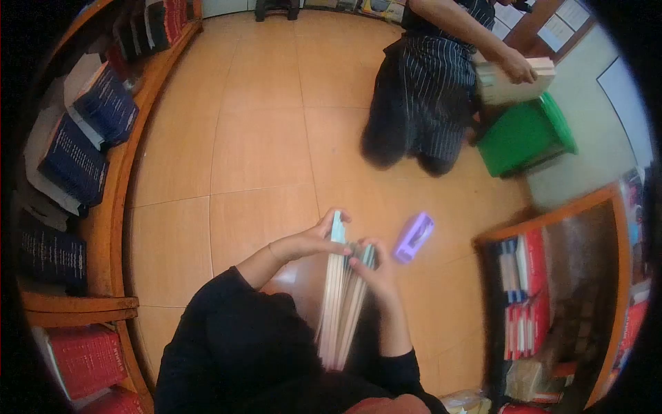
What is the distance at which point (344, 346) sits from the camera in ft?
1.074

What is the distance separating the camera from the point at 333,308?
34.8 cm

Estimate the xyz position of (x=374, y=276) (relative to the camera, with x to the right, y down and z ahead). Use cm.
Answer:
(7.0, 11.0, 36.2)

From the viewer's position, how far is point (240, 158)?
2.484ft

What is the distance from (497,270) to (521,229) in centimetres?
20.6

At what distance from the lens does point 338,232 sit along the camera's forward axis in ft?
1.280

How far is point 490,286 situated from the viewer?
0.724m

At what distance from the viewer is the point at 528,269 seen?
1.855ft

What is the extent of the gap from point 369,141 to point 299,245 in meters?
0.553

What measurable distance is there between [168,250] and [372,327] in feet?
2.310

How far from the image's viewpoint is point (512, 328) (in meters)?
0.579

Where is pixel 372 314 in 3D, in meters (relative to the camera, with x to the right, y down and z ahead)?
(0.075, 0.202, 0.389)

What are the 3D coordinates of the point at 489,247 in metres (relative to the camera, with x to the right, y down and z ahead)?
(0.674, 0.145, 0.739)

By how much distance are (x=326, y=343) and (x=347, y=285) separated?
114mm

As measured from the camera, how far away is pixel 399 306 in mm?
352

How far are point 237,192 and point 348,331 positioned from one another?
59.9 centimetres

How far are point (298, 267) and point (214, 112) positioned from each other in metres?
0.807

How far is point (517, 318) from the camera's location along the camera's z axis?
0.578 metres
